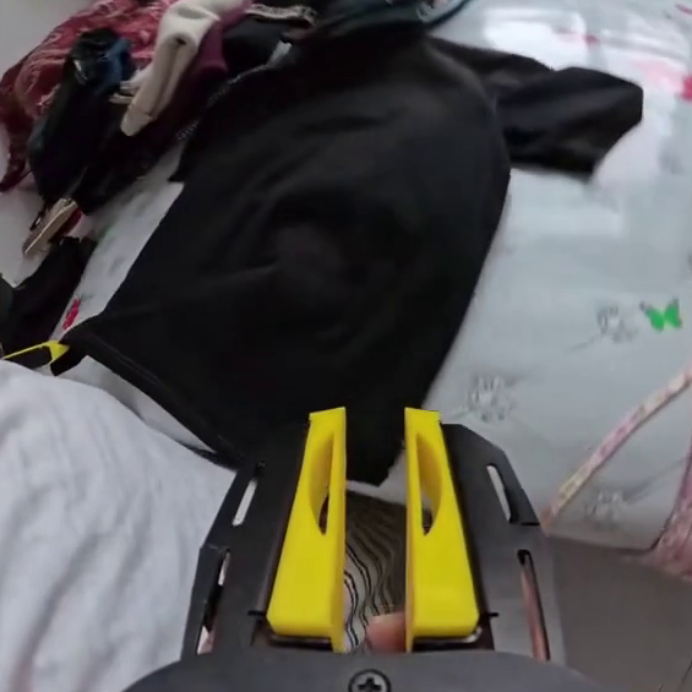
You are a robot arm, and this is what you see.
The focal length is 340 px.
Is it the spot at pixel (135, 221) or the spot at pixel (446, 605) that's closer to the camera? Looking at the spot at pixel (135, 221) and the spot at pixel (446, 605), what sits nearer the lens is the spot at pixel (446, 605).
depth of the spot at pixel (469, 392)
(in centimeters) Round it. The spot at pixel (469, 392) has a depth from the camera of 25 cm.
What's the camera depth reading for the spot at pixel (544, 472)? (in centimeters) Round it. The camera is separated from the spot at pixel (544, 472) by 21 cm.
